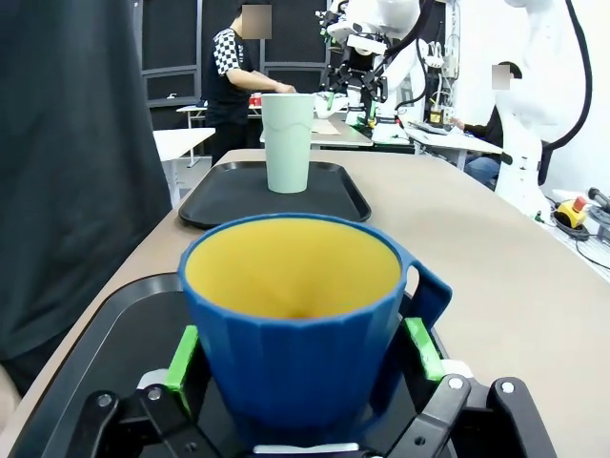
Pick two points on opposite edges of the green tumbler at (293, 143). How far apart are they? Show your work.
True size ≈ 7.2 cm
Edge pixels: (265, 143), (310, 143)
Apparent size = 310 - 265 = 45 px
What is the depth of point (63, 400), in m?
0.165
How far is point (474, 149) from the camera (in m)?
1.800
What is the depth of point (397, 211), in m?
0.503
